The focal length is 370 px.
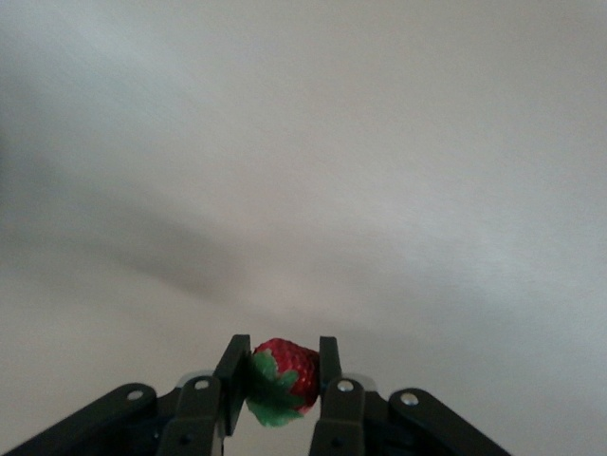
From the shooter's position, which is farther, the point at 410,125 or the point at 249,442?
the point at 249,442

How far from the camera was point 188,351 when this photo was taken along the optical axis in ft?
0.823

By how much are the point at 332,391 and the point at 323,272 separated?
0.447ft

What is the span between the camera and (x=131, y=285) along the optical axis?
0.240 metres

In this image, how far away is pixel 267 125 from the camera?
0.755 feet

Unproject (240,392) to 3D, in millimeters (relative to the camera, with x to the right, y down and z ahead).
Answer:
(-25, 62, 141)

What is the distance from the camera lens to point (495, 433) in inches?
11.09

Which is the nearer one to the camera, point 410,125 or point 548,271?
point 410,125

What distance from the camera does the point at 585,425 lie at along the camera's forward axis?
0.942 feet

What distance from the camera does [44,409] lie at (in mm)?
250

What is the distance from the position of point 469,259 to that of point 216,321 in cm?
18.0

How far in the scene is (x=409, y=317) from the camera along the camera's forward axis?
0.852ft

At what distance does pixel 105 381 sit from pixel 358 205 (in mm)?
209

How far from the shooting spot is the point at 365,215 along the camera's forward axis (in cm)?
24.5

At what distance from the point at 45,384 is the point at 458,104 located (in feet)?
1.091

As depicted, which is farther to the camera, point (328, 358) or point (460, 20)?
point (460, 20)

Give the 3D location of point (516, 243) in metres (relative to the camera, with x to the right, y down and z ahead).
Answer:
(0.148, 0.008, 0.257)
